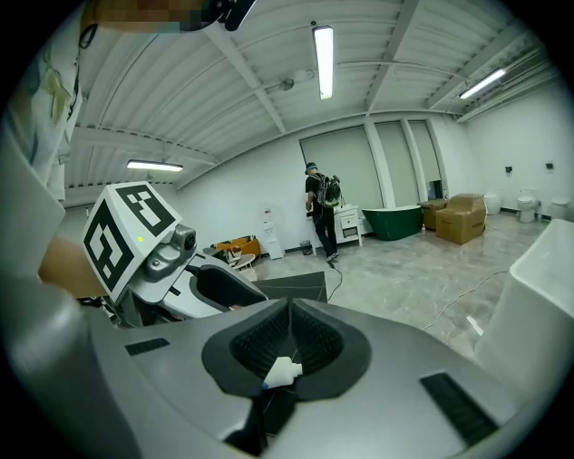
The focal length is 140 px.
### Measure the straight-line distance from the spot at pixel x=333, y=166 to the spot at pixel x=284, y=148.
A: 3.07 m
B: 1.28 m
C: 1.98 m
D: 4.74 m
B: 1.28 m

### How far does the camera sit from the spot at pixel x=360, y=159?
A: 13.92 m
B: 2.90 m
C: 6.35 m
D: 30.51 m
B: 2.90 m

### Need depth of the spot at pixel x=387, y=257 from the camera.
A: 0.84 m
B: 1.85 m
B: 1.85 m

